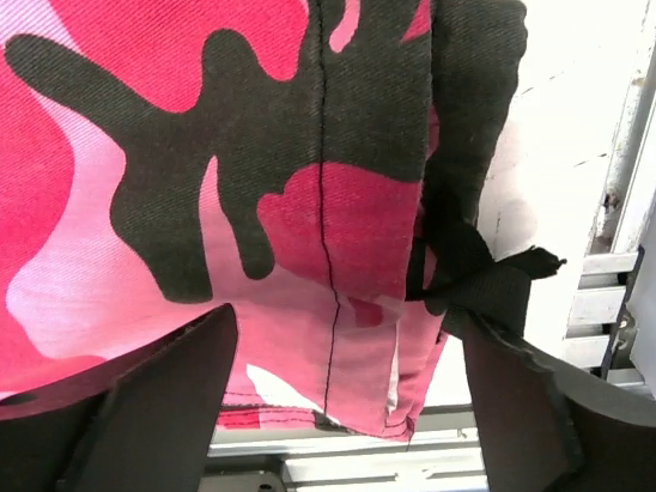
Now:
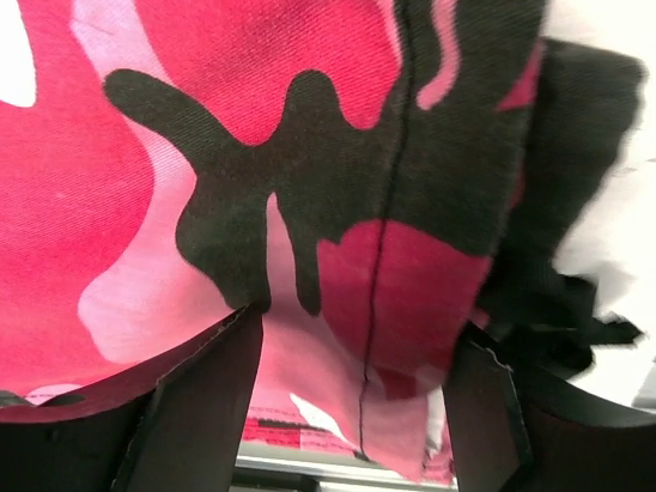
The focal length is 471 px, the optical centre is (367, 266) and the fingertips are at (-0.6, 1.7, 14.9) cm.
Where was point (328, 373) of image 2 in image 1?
[284, 331]
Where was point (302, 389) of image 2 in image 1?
[258, 357]
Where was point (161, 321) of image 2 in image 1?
[99, 306]
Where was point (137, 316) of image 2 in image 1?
[72, 304]
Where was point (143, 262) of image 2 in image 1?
[73, 244]
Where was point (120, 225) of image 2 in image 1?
[40, 211]
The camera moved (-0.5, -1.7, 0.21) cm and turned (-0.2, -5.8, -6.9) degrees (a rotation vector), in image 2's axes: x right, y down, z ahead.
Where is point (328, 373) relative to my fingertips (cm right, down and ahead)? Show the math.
Same point in image 1: (284, 331)
Lens distortion: small
With the camera's turn undone = (284, 331) rotated by (0.2, 5.8, 6.9) degrees = (325, 321)
Parallax in y = 321 - 373 = -52 px
Pixels from centre = 321 - 266 = 55 px
Depth = (focal length * move down - pixels from centre * move ahead) / parallax = (471 * (-1.7) - 55 * 0.21) / (-52) = (-800.7 - 11.55) / (-52) = -812.25 / (-52) = 15.6 cm
Right of the camera = (x - centre x) * depth / focal length = (328 - 367) * 15.6 / 471 = -1.3 cm
Down from the camera = (y - centre y) * depth / focal length = (373 - 266) * 15.6 / 471 = 3.5 cm
From the fingertips = (right, down, depth) - fingertips = (-1.3, 3.5, 15.6) - (-0.6, 1.7, 14.9) = (-0.7, 1.8, 0.7) cm
Would closing now pinch that exact spot? maybe
